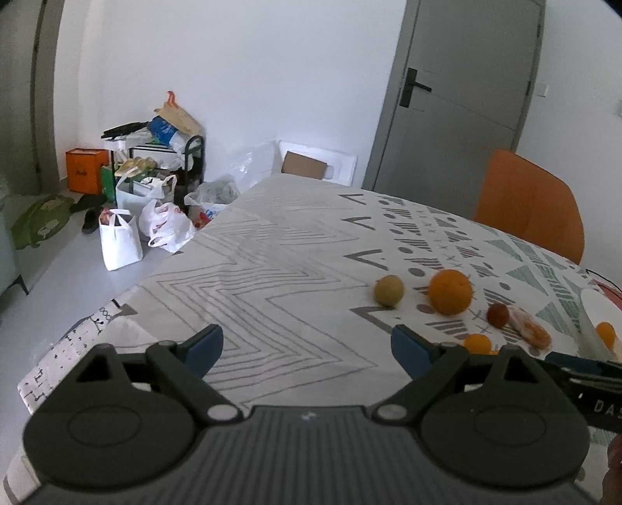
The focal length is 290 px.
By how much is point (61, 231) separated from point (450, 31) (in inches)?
104.15

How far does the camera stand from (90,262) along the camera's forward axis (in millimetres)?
1226

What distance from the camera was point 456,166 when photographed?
4.895ft

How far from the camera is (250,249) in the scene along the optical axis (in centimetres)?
26.5

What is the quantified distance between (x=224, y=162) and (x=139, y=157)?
2.001ft

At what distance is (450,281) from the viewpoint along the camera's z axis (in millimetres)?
228

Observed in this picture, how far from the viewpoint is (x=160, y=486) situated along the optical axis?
34 millimetres

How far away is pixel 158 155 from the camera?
1.502 meters

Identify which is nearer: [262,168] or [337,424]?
[337,424]

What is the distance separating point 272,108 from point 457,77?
1075 millimetres

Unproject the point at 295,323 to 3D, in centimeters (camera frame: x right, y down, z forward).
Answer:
(-0.9, 4.5, 20.0)

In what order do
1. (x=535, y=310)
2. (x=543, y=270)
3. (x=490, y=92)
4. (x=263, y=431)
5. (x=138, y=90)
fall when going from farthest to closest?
(x=138, y=90) → (x=490, y=92) → (x=543, y=270) → (x=535, y=310) → (x=263, y=431)

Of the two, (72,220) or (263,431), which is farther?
(72,220)

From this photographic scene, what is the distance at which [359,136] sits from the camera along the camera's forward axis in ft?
4.945

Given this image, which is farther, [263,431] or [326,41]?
[326,41]

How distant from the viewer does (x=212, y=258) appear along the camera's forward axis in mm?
243

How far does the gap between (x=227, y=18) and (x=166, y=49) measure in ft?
1.448

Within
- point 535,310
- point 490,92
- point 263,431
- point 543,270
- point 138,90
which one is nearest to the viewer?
point 263,431

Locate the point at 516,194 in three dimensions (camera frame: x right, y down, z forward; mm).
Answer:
(581, -180, 640)

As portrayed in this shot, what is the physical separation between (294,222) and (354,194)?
0.160 meters

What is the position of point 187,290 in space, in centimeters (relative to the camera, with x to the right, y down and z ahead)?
(-9.2, 2.4, 20.6)

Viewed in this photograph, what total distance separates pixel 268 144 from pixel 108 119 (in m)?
1.314

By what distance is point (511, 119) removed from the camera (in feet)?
4.168
